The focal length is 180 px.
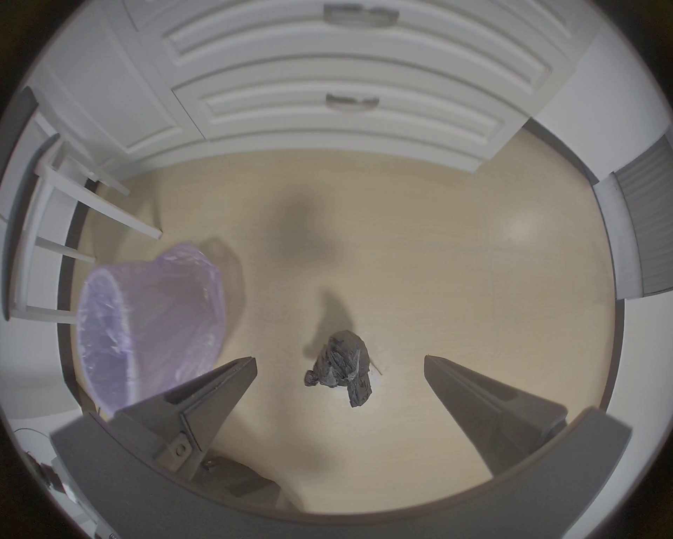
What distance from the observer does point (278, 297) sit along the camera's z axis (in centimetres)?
37.8

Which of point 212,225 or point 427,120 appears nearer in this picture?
point 427,120

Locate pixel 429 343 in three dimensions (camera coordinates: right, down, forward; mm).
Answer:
(208, 164, 362)

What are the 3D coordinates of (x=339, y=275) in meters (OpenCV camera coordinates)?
(0.006, 0.012, 0.387)

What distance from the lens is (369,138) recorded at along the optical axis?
0.397 m

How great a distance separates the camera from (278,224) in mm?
410

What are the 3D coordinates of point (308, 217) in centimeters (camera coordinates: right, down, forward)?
(-6.5, -12.3, 41.3)

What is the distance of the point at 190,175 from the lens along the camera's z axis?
44.3cm

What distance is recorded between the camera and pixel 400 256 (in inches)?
15.62

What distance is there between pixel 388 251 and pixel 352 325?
0.593 ft

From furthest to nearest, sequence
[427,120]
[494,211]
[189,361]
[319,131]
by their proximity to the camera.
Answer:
[494,211] > [319,131] > [427,120] > [189,361]

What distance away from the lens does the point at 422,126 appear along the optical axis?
32.8cm

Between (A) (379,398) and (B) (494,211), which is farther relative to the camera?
(B) (494,211)

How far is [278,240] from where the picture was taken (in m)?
0.402

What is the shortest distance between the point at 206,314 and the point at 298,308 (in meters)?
0.179

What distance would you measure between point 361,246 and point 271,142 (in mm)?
383

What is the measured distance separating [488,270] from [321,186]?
0.487 metres

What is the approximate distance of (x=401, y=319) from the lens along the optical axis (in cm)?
37.1

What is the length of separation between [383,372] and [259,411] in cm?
29.4

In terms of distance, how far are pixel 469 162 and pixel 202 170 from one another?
808 millimetres

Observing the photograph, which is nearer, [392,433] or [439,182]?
[392,433]

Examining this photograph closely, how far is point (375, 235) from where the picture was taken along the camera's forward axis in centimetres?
40.5

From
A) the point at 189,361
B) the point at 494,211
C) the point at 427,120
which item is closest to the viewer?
the point at 189,361
